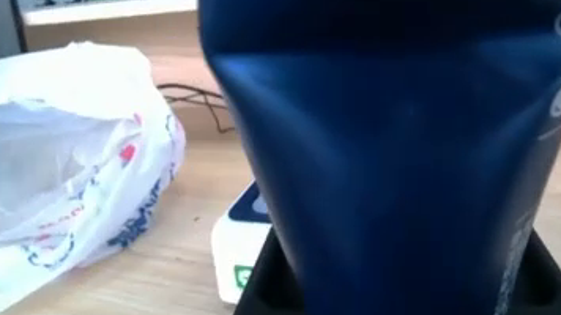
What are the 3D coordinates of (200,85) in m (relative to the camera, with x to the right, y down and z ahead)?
(-0.116, -0.107, 0.805)

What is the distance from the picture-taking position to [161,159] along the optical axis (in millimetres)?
489

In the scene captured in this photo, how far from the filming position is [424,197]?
0.053 metres

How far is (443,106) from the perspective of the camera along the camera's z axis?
4.9 centimetres

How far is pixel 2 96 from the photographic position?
0.578m

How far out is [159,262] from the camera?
42.3cm

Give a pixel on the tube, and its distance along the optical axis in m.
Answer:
(402, 125), 0.050 m

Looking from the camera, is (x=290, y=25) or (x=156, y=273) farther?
(x=156, y=273)

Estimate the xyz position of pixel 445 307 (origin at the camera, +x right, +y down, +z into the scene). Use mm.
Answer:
(20, 18, 61)

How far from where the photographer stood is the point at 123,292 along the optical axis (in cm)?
39.2

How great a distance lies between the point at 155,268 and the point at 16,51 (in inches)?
19.97

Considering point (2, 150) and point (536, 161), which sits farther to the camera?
point (2, 150)

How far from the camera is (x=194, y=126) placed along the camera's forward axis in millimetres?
748

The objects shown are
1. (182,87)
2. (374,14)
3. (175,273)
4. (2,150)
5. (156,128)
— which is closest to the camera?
(374,14)

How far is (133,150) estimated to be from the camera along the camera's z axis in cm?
46.5

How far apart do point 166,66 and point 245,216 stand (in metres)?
0.539

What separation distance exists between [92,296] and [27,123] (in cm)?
28.3

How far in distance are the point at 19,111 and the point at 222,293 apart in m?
0.372
